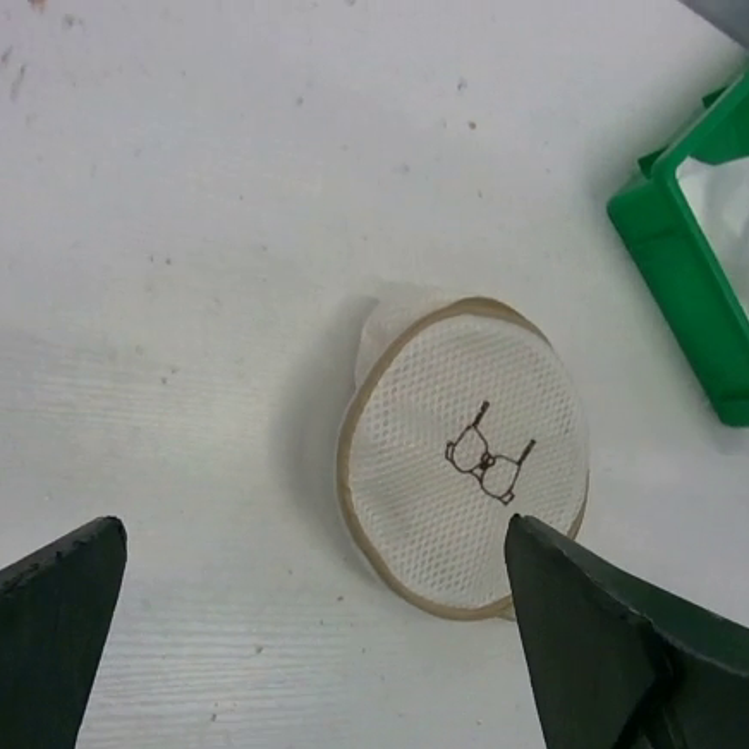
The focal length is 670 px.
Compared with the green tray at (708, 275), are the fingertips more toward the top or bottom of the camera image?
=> Bottom.
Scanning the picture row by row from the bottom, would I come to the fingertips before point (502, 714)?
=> No.
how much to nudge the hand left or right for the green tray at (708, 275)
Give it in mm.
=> Right 256 mm.
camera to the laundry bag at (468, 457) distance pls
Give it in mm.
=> 347 mm.
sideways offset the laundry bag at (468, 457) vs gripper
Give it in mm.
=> Right 64 mm.
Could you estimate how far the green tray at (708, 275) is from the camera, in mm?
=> 471 mm.
